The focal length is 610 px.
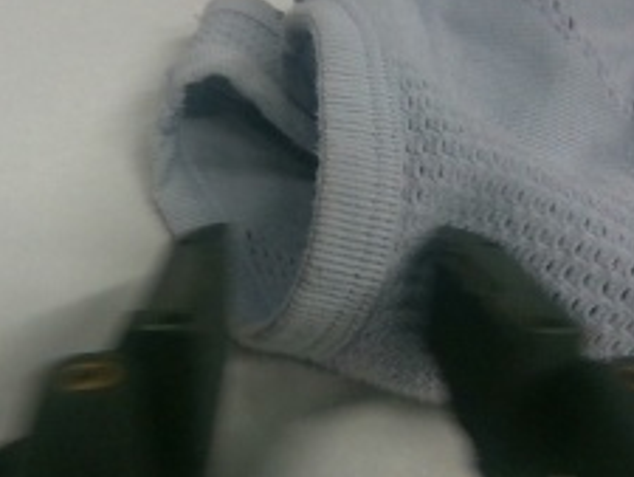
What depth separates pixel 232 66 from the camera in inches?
4.68

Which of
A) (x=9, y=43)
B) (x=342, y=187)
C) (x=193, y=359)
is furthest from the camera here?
(x=9, y=43)

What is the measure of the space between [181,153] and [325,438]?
0.07 meters

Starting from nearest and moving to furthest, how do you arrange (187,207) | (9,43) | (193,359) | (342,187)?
(193,359)
(342,187)
(187,207)
(9,43)

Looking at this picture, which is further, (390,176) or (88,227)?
(88,227)

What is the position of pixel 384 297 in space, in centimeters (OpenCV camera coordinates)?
(1.1, 0.9, 9.7)

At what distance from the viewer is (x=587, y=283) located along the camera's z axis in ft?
0.34

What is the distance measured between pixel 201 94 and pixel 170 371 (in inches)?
3.00

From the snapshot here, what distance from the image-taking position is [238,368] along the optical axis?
0.12 m

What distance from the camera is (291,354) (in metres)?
0.12

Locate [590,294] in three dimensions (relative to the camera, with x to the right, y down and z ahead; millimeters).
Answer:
(45, 9, 104)

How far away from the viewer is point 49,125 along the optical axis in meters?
0.14

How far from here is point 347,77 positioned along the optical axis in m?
0.10

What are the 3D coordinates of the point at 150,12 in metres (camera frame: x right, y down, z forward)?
(-0.048, -0.066, 0.176)

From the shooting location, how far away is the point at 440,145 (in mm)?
101

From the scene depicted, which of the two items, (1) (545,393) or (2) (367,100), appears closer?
(1) (545,393)

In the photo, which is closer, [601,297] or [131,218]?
[601,297]

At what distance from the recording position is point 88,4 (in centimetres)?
16.9

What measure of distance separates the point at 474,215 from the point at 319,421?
2.03 inches

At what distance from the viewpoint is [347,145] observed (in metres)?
0.10

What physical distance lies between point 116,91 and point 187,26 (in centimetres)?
3.6

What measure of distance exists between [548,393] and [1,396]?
8.9 centimetres

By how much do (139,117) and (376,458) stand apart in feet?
0.32
